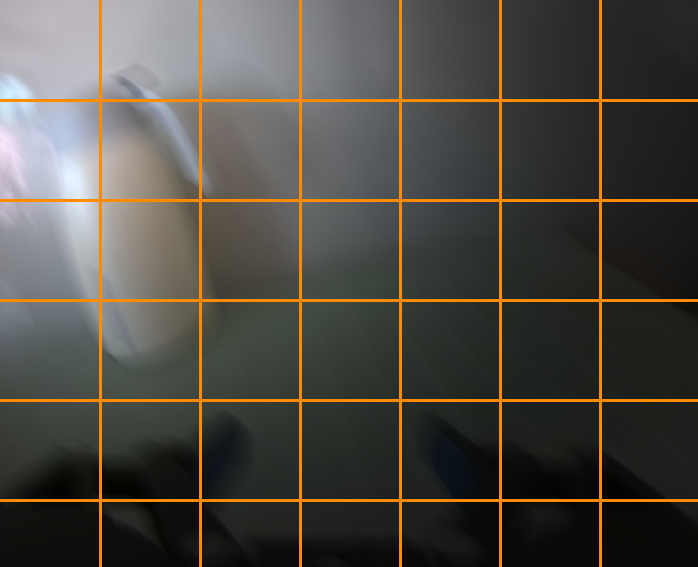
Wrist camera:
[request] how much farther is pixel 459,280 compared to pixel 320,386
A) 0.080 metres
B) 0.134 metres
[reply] B
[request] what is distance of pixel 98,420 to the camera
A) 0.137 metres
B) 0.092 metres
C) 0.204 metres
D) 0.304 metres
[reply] D
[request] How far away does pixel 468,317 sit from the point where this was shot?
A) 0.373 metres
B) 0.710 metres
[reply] A
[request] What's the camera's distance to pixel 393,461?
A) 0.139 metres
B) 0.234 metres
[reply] B
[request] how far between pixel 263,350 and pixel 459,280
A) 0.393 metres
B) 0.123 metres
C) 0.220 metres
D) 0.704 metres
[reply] C
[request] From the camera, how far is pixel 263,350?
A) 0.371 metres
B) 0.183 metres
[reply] A
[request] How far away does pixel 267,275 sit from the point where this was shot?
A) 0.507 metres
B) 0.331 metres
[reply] A
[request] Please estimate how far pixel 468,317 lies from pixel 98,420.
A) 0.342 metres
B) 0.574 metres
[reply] A
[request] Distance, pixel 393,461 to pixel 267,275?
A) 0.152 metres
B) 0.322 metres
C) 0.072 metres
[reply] B
